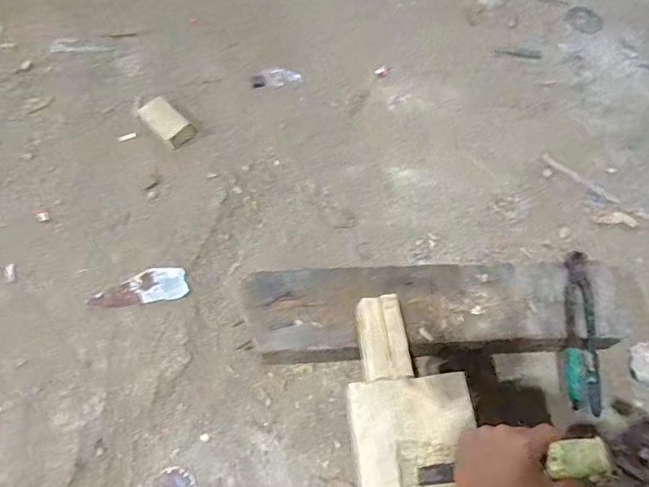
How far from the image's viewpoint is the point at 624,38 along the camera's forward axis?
106.8 cm

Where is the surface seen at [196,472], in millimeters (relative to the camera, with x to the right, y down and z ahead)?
(-166, 296, 621)

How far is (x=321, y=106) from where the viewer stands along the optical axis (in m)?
0.913

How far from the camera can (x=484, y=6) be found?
1073 mm

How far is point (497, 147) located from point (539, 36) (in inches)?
13.28

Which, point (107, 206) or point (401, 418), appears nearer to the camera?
point (401, 418)

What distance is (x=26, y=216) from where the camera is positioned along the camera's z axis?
765mm

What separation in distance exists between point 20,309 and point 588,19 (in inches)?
49.36

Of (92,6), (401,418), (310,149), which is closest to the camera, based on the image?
(401,418)

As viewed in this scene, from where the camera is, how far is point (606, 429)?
65.7 cm

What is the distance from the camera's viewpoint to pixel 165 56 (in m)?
0.955

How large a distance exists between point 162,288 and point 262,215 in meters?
0.197

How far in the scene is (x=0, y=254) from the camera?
73.1 cm

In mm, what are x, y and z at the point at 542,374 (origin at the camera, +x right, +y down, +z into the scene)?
(317, 191, 698)

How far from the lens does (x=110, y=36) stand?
965 millimetres

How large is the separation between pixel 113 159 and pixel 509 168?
697 mm

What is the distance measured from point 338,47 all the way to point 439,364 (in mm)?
692

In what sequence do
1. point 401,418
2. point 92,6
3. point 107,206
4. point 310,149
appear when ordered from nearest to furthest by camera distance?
point 401,418
point 107,206
point 310,149
point 92,6

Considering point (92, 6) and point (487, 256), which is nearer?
point (487, 256)

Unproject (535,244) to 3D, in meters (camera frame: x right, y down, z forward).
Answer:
(0.349, 0.001, 0.793)

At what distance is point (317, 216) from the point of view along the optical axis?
798 millimetres

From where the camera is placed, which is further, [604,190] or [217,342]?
[604,190]

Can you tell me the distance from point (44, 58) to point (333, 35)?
1.912ft
